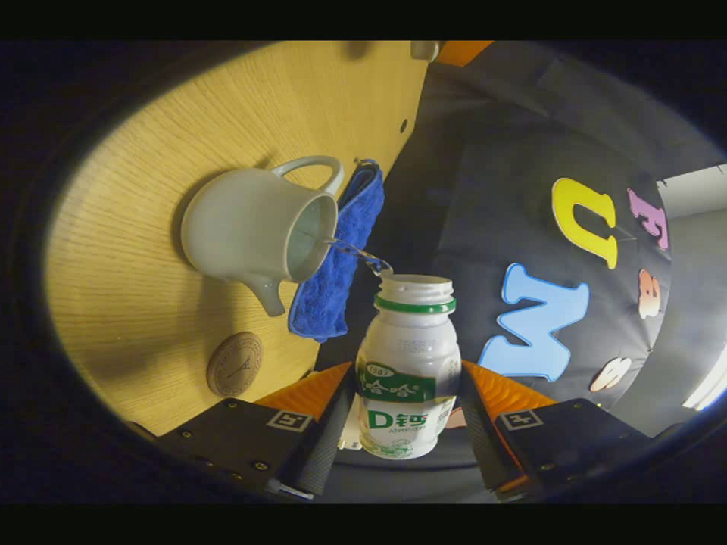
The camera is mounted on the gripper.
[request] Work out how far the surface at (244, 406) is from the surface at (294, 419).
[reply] A straight line from the surface at (244, 406) to the surface at (294, 419) would be 0.9in long.
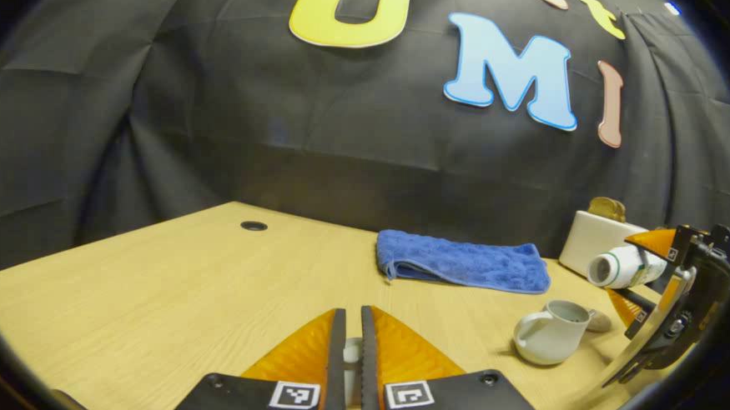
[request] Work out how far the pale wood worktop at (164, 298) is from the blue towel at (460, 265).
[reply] A straight line from the pale wood worktop at (164, 298) to the blue towel at (460, 265) would be 16.5in long.
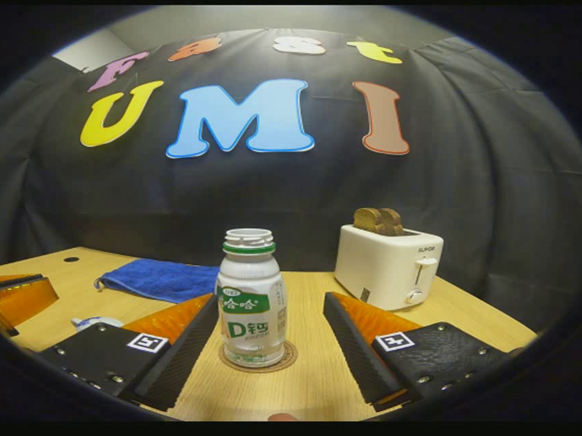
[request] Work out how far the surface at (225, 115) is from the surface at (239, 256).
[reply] A straight line from the surface at (225, 115) to the surface at (239, 256) would be 17.8in long.
